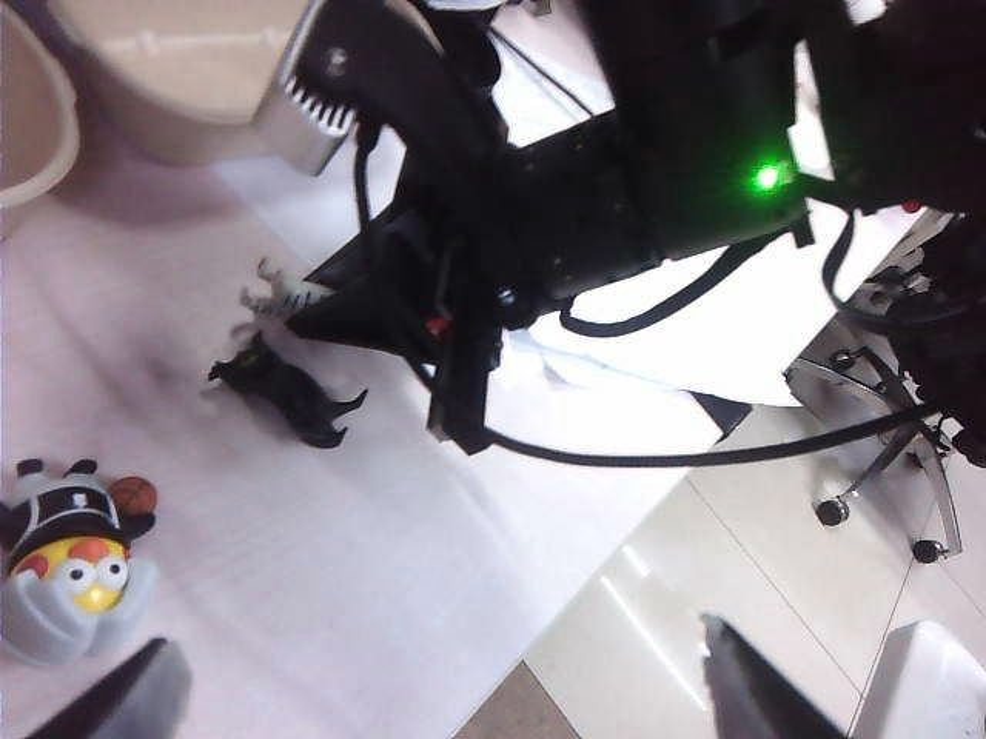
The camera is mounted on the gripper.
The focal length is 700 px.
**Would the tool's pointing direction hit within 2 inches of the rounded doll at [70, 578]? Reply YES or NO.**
NO

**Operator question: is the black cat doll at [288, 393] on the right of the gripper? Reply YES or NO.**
NO

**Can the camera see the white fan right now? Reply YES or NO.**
NO

